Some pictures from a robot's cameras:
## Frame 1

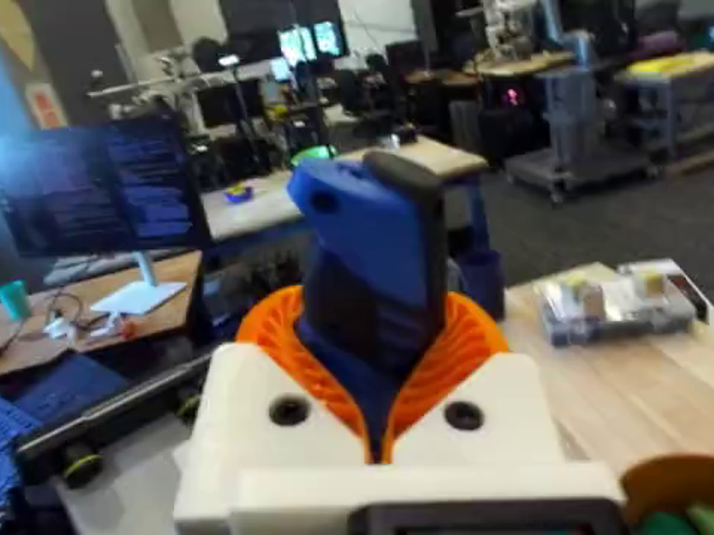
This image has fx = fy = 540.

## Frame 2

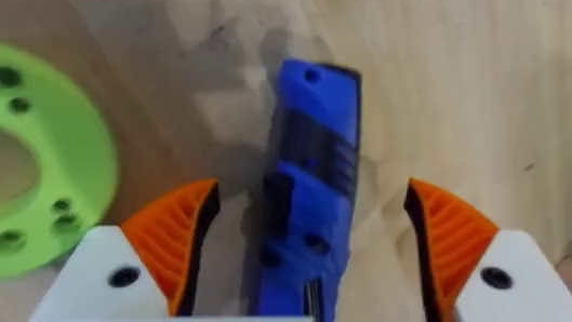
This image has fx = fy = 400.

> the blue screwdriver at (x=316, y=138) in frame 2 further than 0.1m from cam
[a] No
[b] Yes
b
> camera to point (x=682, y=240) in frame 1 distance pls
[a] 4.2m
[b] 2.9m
b
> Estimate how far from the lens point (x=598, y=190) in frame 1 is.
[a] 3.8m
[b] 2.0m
a
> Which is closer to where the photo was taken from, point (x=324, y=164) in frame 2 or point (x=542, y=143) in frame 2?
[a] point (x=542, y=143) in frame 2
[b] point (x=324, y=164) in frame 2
b
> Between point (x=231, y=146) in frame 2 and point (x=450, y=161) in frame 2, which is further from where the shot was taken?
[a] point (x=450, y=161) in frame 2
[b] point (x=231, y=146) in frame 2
a
